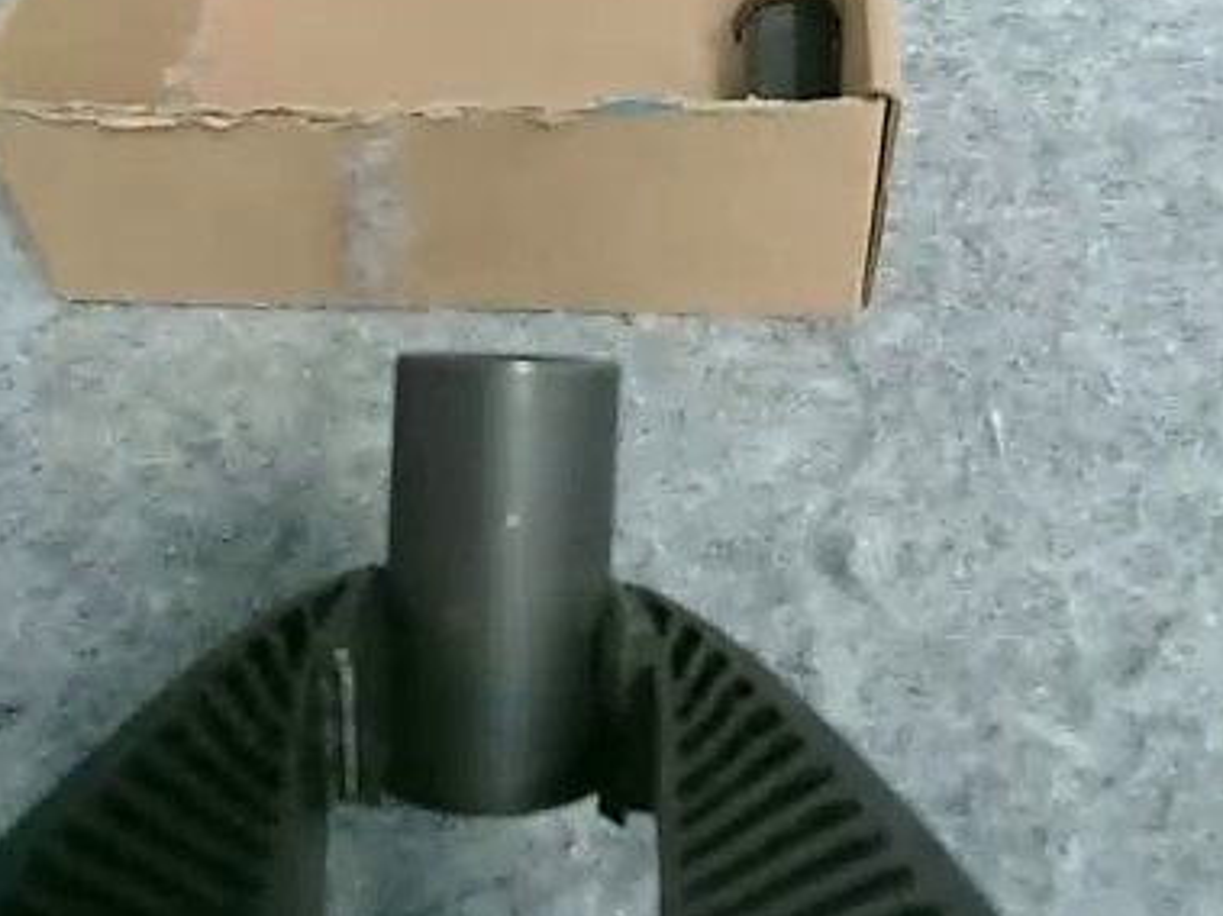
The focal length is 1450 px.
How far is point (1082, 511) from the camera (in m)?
0.228
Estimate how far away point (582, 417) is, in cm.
10.9
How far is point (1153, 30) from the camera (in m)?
0.306
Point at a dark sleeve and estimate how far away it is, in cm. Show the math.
Pixel: (505, 501)
Opposite edges: (486, 815), (509, 351)
Apparent span = sqrt((509 - 486)^2 + (815 - 351)^2) = 465 px
Real span ≈ 3.4 cm
Depth = focal length * real span / apparent span = 1450 * 3.4 / 465 = 10.6 cm
